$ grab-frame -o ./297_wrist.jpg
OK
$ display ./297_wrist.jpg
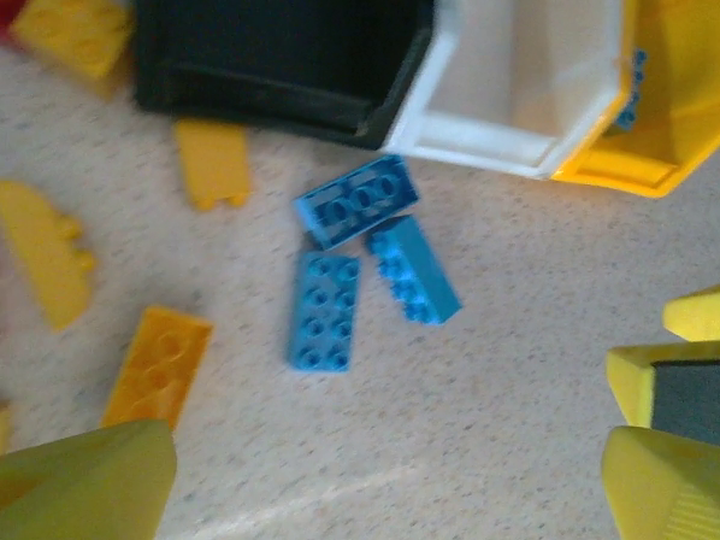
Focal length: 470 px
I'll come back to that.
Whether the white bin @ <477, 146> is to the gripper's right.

yes

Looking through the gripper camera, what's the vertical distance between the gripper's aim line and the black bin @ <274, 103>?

46 millimetres up

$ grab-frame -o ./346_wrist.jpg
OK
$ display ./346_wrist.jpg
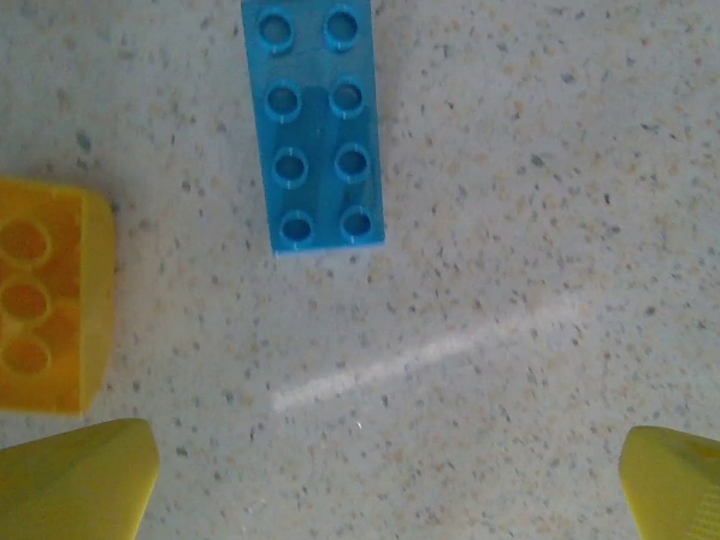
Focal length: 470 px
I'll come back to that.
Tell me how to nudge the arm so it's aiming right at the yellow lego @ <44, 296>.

90 millimetres left, 13 millimetres up

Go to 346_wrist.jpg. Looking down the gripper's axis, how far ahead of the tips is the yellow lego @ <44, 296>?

37 millimetres

